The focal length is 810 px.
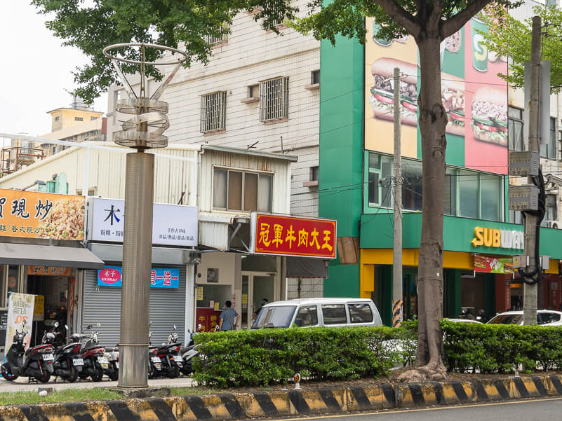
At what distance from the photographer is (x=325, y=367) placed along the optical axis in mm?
12925

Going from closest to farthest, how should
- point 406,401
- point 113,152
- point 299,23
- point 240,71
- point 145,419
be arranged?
point 145,419 < point 406,401 < point 299,23 < point 113,152 < point 240,71

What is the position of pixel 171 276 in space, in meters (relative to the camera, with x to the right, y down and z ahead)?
(-3.16, 1.90, 23.59)

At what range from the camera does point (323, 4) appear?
2988cm

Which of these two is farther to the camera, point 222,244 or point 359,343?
point 222,244

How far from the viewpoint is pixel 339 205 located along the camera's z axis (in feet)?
93.8

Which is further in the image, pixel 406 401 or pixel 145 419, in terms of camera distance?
pixel 406 401

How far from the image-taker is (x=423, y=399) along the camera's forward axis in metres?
13.1

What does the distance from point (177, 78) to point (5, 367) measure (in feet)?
67.7

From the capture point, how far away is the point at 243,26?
108 ft

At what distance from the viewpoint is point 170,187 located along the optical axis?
2512 cm

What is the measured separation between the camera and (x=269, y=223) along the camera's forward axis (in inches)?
975

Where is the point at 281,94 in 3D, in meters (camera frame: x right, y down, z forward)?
(0.00, -4.43, 31.10)

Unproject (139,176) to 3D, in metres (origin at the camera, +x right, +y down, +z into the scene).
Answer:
(-2.02, -0.48, 11.74)

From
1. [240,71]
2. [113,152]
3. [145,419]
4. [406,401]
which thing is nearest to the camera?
[145,419]

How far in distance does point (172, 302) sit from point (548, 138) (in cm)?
1199

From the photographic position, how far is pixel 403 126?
29.5 m

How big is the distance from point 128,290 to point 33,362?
22.8 ft

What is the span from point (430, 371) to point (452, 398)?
0.57 meters

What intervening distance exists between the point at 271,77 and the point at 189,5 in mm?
17407

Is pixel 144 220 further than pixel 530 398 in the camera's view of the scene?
No

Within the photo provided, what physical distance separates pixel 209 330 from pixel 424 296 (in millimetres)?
13038

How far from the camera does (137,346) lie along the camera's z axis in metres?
11.4
